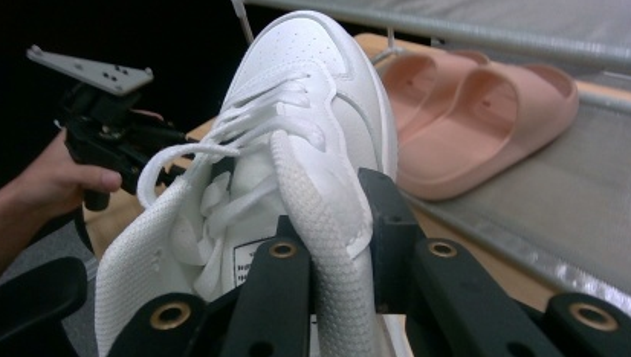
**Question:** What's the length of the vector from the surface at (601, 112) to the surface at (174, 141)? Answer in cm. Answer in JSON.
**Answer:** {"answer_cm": 47.9}

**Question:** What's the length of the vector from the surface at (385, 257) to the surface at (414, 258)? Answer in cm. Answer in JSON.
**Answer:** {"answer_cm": 0.7}

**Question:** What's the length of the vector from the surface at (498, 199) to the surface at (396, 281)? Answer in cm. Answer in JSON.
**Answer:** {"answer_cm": 29.9}

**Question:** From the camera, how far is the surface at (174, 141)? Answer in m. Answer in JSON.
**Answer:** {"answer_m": 0.354}

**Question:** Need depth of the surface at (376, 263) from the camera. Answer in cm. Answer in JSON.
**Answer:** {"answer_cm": 7.8}

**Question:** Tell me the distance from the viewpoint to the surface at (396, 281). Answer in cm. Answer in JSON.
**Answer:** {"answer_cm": 7.8}

